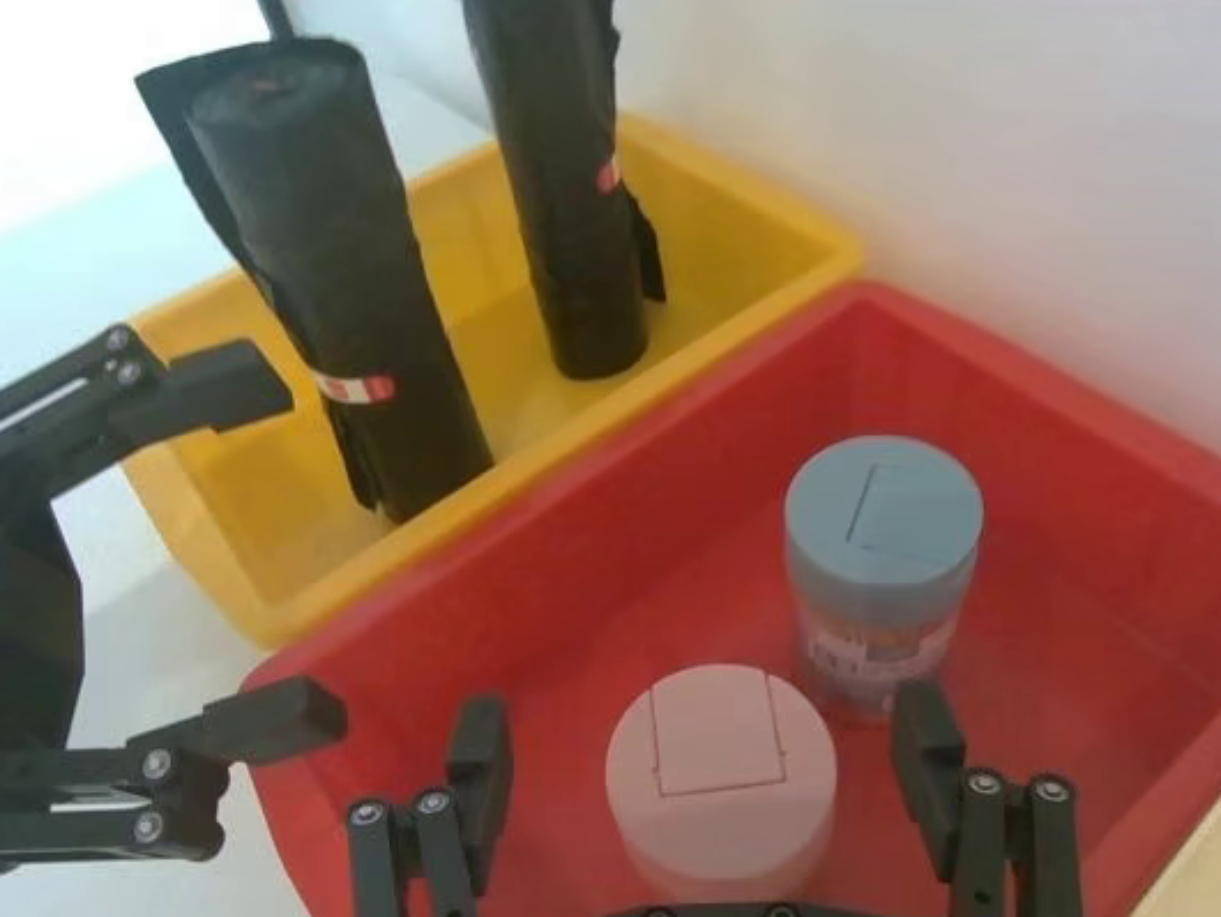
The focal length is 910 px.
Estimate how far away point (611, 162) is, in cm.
31.9
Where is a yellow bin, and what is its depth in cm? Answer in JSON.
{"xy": [254, 510], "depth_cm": 35.0}
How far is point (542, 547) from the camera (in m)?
0.27
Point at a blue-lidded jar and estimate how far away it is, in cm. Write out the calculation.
Pixel: (883, 510)
Edge pixels: (791, 576), (971, 576)
Size in the image = 971 − 791 = 180 px
True size ≈ 4.3 cm
Distance = focal length × true size / size in the image = 910 × 4.3 / 180 = 21.7 cm
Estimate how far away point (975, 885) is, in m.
0.13
